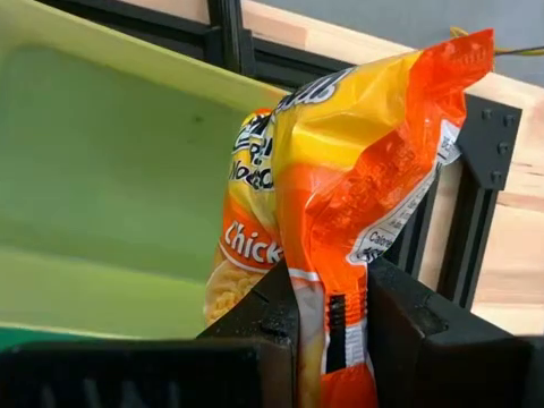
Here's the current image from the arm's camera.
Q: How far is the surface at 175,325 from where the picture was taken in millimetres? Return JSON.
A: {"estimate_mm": 208}
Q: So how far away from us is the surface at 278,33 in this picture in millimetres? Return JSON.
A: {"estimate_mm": 232}
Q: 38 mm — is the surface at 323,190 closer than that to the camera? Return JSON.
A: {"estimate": false}
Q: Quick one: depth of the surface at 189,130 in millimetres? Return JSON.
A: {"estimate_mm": 227}
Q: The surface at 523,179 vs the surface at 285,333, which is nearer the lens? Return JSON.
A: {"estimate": "surface at 285,333"}
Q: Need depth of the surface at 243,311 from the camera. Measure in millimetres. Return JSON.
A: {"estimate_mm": 70}
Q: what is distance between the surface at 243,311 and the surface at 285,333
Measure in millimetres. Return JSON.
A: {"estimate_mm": 11}
